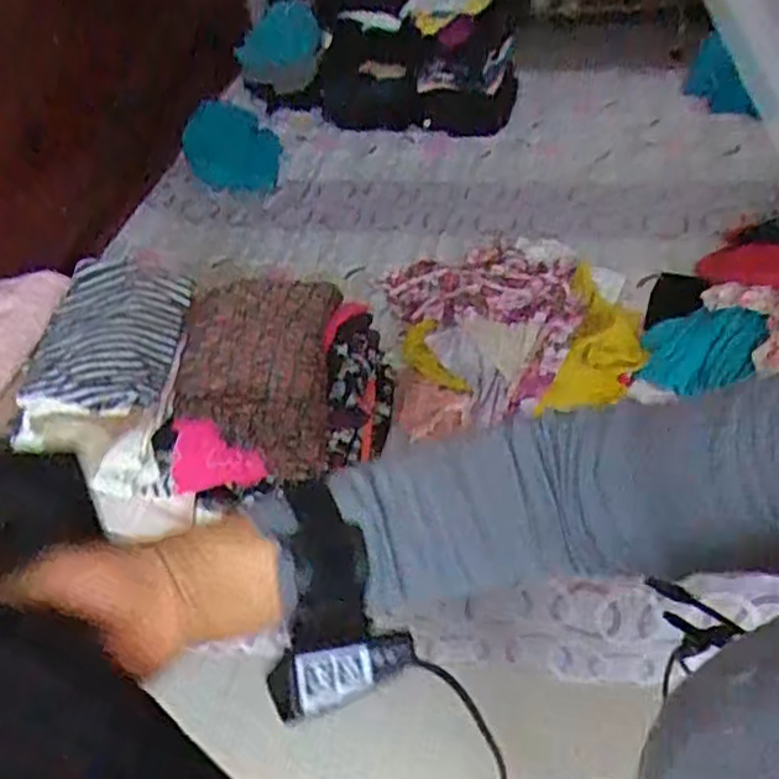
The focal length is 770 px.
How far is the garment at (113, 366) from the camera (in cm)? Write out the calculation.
Edge pixels: (134, 260), (39, 451)
Physical size ~ 31.1 cm
Size in pixels = sqrt((134 - 39)**2 + (451 - 260)**2) = 213 px
Depth = focal length * physical size / size in pixels = 770 * 31.1 / 213 = 112.4 cm
